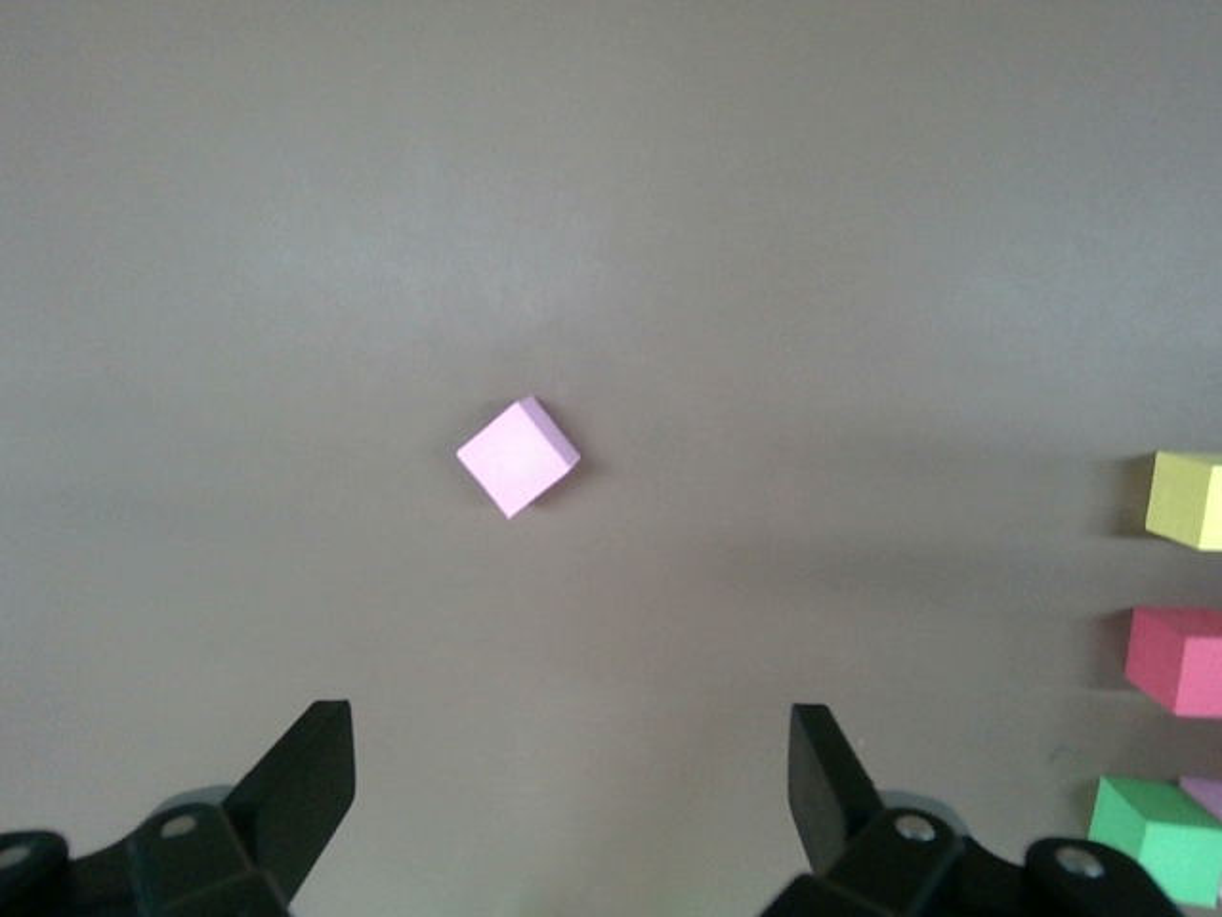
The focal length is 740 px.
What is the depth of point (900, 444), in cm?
57.0
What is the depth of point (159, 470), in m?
0.624
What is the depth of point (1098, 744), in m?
0.598
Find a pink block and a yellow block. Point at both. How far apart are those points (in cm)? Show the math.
Pink block: pixel (520, 453), depth ~ 53.6 cm
Yellow block: pixel (1186, 491), depth ~ 51.5 cm
Offset in the image plane ~ 47.1 cm
Depth offset = 53.6 - 51.5 = 2.1 cm
Distance = sqrt(offset in the image plane**2 + depth offset**2) = sqrt(47.1**2 + 2.1**2) = 47.1 cm
